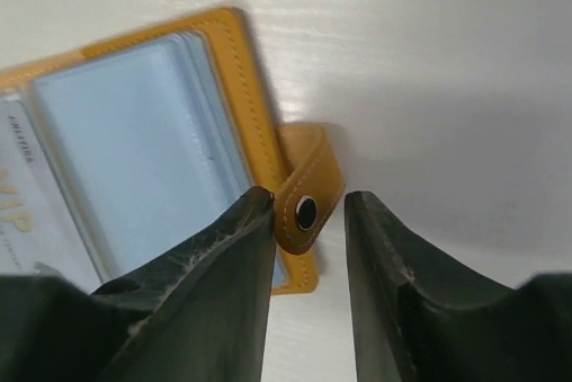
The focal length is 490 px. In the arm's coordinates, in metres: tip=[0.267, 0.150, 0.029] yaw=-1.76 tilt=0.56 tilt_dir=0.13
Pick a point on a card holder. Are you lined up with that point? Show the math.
Card holder: pixel (243, 153)
Spot straight below the gripper: (310, 199)
Error right in the image ≈ -0.025 m
Error up in the image ≈ 0.008 m
Image right, in the arm's axes = (cos(yaw), sin(yaw)) = (cos(-1.76), sin(-1.76)) = (-0.188, -0.982)
Image up, in the arm's axes = (-sin(yaw), cos(yaw)) = (0.982, -0.188)
Move = error right × image right + error up × image up = -0.025 × (-0.188, -0.982) + 0.008 × (0.982, -0.188) = (0.013, 0.023) m
New position = tip + move = (0.267, 0.150) + (0.013, 0.023) = (0.280, 0.173) m
Distance to move = √(0.013² + 0.023²) = 0.026 m
Lined up (within 0.02 m)? 0.026 ≥ 0.02, so no
